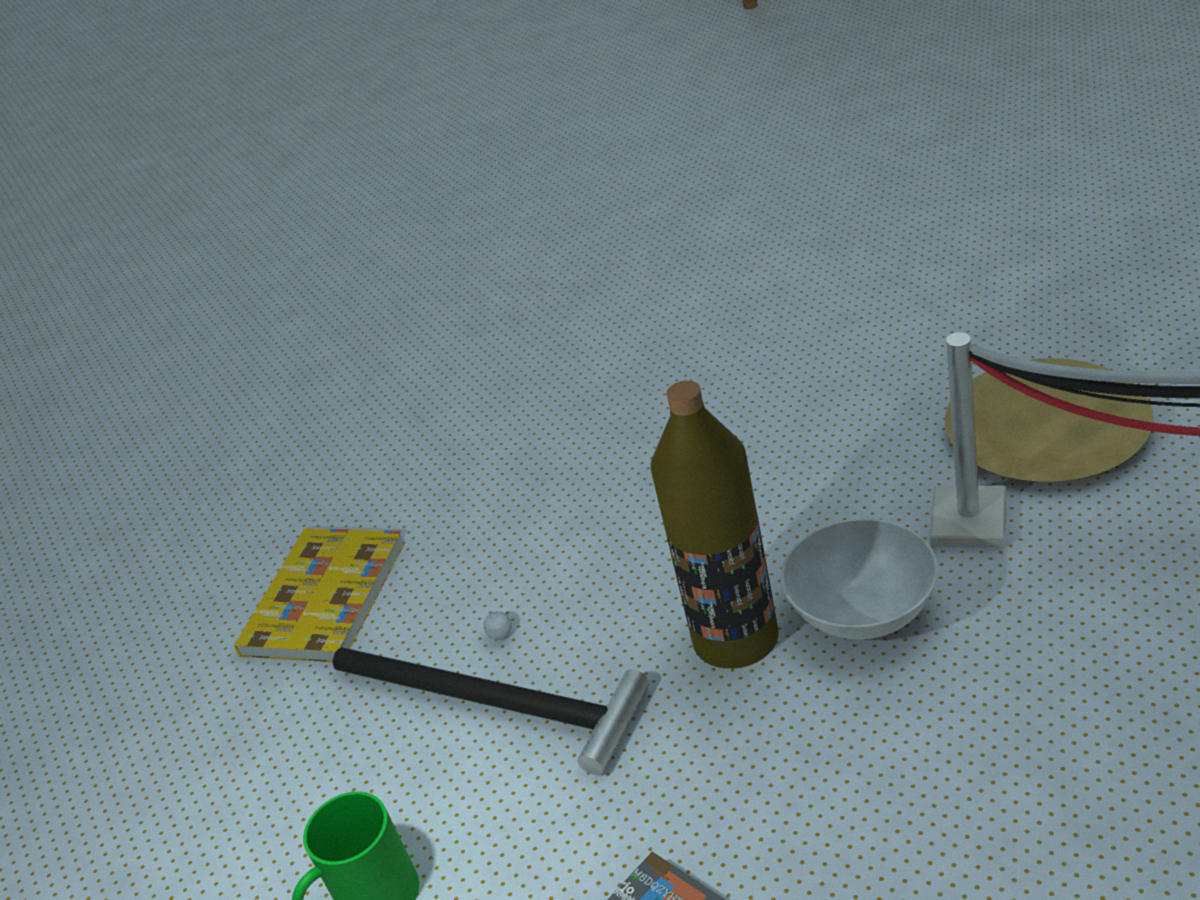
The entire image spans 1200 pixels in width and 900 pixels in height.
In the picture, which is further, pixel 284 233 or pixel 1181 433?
pixel 284 233

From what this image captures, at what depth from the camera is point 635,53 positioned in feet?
8.583

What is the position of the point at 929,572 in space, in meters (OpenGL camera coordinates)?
(0.323, -0.120, -1.359)

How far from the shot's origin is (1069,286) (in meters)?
1.748

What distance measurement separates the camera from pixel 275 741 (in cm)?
141.8

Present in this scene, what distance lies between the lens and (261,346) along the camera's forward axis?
2.050 m

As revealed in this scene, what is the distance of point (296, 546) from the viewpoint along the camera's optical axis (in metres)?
1.632

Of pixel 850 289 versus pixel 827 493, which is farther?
pixel 850 289

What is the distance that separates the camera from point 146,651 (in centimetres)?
156.9

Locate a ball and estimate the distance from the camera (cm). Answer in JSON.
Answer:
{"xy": [497, 625], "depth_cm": 144.7}

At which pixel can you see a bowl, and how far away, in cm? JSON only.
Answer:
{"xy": [859, 577], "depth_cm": 142.0}

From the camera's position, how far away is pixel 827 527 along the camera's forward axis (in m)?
1.417

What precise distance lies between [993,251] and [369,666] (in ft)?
3.254

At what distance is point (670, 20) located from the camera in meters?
2.707

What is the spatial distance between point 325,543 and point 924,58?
1.366 metres

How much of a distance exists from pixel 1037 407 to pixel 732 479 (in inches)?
20.26

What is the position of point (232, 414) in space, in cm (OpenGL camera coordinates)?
(-50.9, 4.9, -192.1)

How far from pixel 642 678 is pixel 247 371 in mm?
916

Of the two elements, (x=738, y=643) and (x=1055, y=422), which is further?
(x=1055, y=422)
